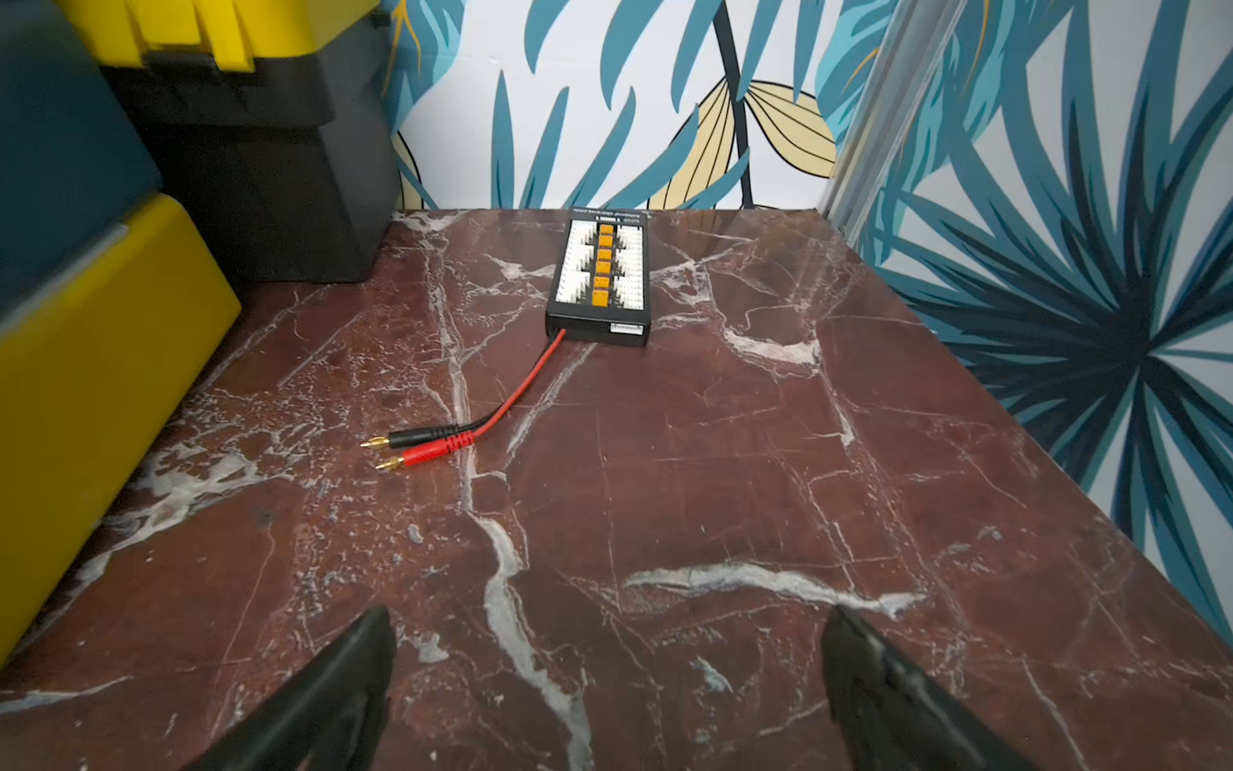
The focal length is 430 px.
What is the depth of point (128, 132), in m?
0.196
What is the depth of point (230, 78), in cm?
20.3
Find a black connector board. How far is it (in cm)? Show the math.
Location: (601, 279)
Endpoints: (555, 270), (648, 280)
Apparent span = sqrt((648 - 555)^2 + (280 - 270)^2) = 94 px
True span: about 6.7 cm
Distance from the camera = focal length * true span / apparent span = 430 * 6.7 / 94 = 30.6 cm
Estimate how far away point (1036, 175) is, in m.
0.295
